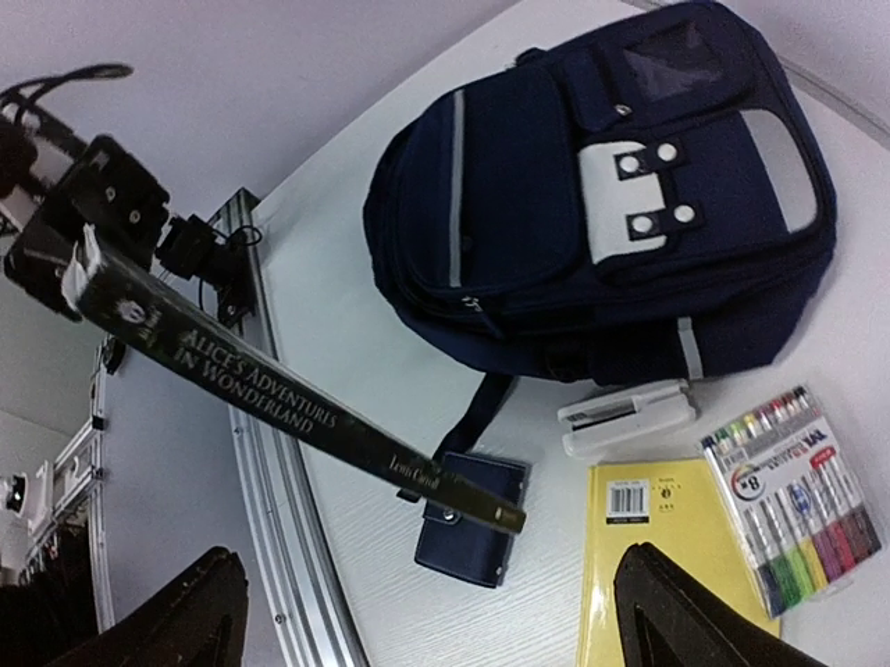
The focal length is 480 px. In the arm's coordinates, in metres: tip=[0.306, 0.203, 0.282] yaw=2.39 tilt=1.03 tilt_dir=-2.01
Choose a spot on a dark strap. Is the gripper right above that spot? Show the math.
Dark strap: pixel (492, 392)
Going straight down, the gripper lands at: (613, 560)
Offset right in the picture ≈ -0.090 m
Offset up in the picture ≈ 0.154 m
Picture right, in the arm's axes = (cos(yaw), sin(yaw)) = (cos(2.39), sin(2.39)) = (-0.731, 0.683)
Picture up, in the arm's axes = (-sin(yaw), cos(yaw)) = (-0.683, -0.731)
Move = offset right × picture right + offset up × picture up = -0.090 × (-0.731, 0.683) + 0.154 × (-0.683, -0.731) = (-0.039, -0.174) m
New position = tip + move = (0.306, 0.203) + (-0.039, -0.174) = (0.267, 0.029) m
Distance to move = √((-0.039)² + (-0.174)²) = 0.178 m
Lined up (within 0.02 m)? 0.178 ≥ 0.02, so no
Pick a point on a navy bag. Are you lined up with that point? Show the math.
Navy bag: pixel (607, 211)
Going straight down, the gripper lands at: (613, 560)
Offset right in the picture ≈ 0.047 m
Offset up in the picture ≈ 0.247 m
Picture right, in the arm's axes = (cos(yaw), sin(yaw)) = (cos(2.39), sin(2.39)) = (-0.731, 0.683)
Picture up, in the arm's axes = (-sin(yaw), cos(yaw)) = (-0.683, -0.731)
Move = offset right × picture right + offset up × picture up = 0.047 × (-0.731, 0.683) + 0.247 × (-0.683, -0.731) = (-0.203, -0.148) m
New position = tip + move = (0.306, 0.203) + (-0.203, -0.148) = (0.103, 0.055) m
Distance to move = √((-0.203)² + (-0.148)²) = 0.251 m
Lined up (within 0.02 m)? 0.251 ≥ 0.02, so no
